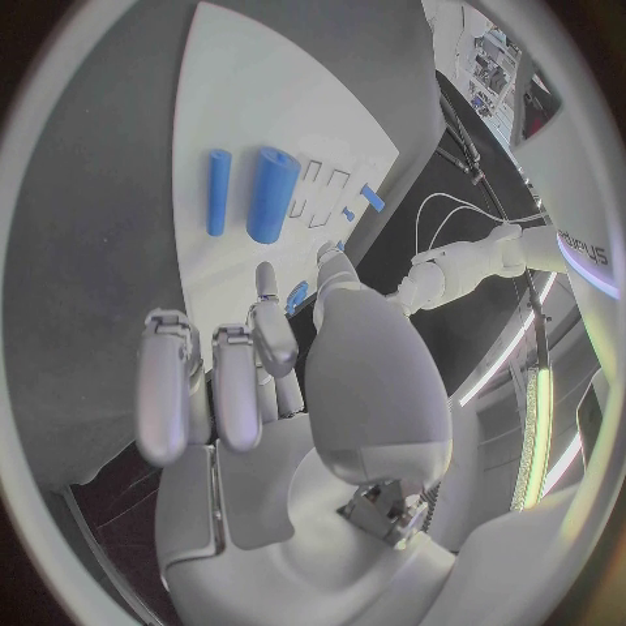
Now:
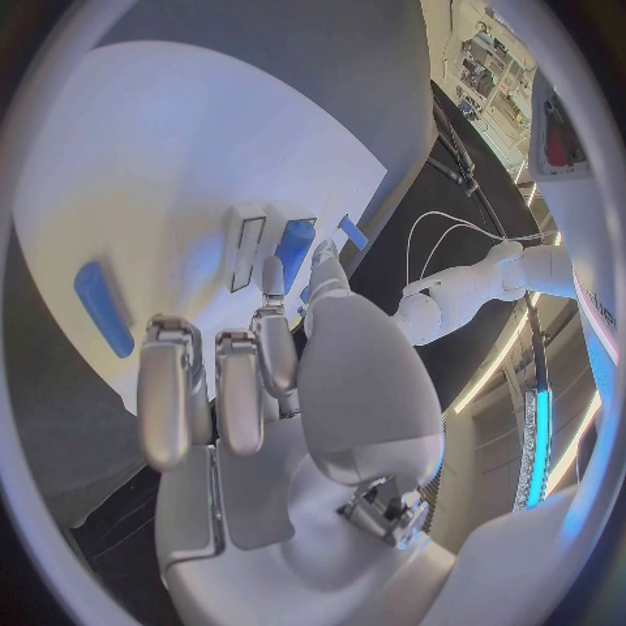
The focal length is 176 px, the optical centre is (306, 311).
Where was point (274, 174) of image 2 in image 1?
[327, 137]
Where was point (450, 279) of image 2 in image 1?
[454, 251]
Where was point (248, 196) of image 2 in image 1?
[311, 147]
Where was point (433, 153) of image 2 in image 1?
[441, 143]
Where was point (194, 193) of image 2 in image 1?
[287, 134]
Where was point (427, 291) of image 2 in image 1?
[433, 260]
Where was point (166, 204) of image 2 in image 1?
[272, 134]
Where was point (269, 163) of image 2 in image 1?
[326, 129]
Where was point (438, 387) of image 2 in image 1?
[444, 370]
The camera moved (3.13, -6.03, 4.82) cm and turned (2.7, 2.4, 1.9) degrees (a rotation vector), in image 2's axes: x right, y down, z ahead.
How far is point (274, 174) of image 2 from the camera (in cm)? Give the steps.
In image 1: (327, 137)
Lens distortion: too large to triangulate
Estimated depth: about 10.1 cm
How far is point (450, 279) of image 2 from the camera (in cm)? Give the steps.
In image 1: (454, 251)
Lens distortion: too large to triangulate
Estimated depth: about 29.6 cm
